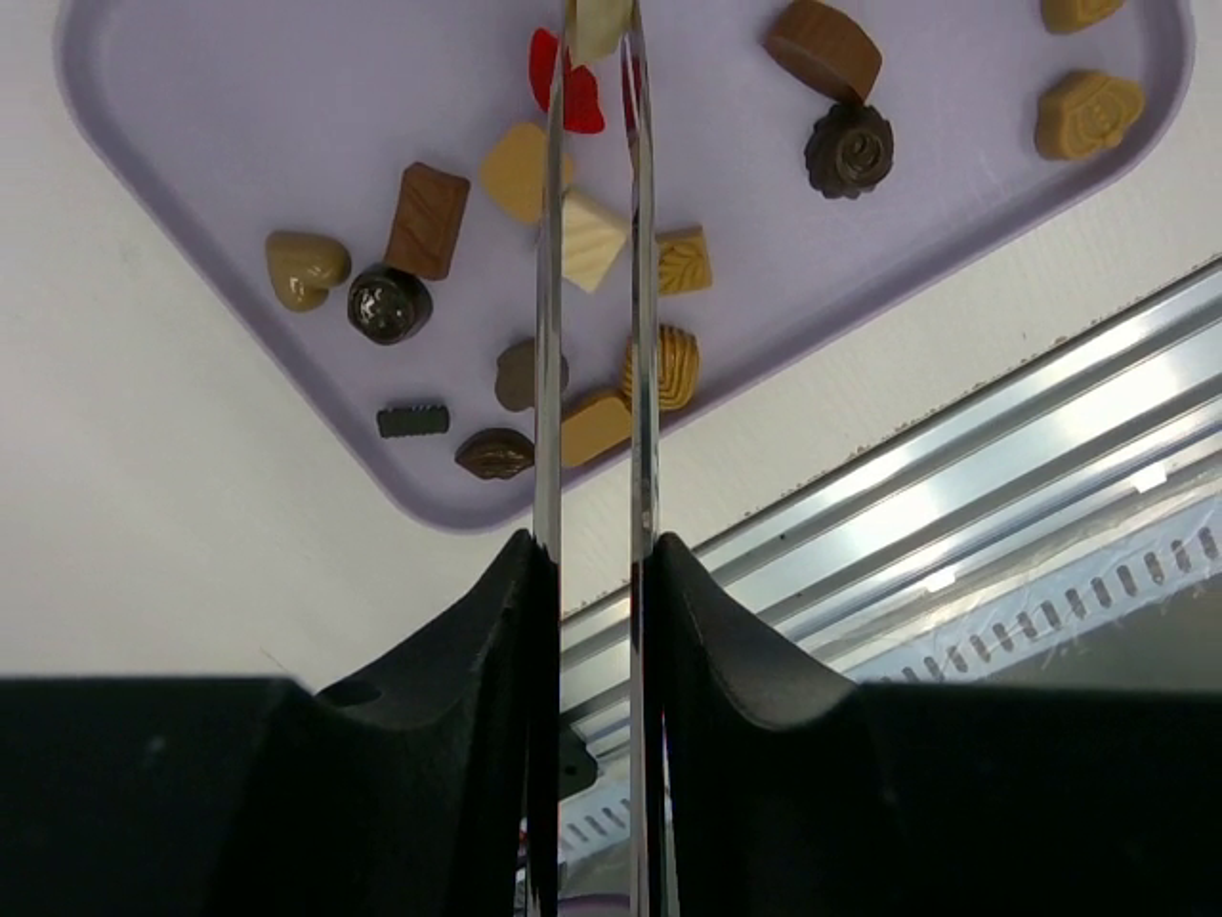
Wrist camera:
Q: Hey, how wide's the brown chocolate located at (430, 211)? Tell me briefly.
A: 2.1 cm wide.
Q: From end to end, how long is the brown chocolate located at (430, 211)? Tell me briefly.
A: I'd say 3.5 cm.
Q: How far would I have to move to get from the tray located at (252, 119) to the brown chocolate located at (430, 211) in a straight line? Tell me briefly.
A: roughly 6.8 cm
